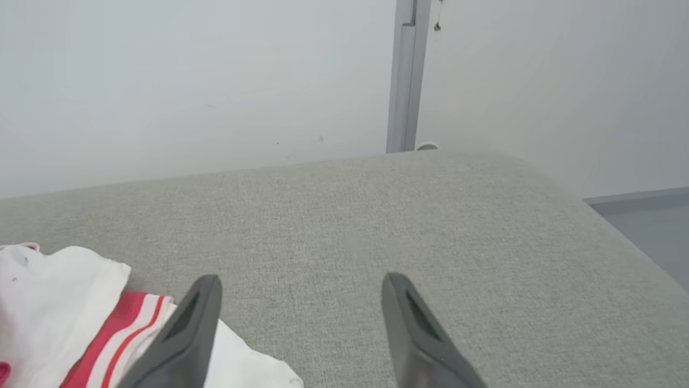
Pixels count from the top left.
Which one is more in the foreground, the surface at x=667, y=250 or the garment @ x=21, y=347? The garment @ x=21, y=347.
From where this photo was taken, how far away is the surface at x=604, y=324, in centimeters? 25.2 centimeters.
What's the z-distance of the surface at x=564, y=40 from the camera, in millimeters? 707 millimeters.
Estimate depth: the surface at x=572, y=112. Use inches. 30.7 inches.
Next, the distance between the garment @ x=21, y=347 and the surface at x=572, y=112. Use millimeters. 856 millimeters.
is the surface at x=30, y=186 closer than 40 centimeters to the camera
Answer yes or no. No.
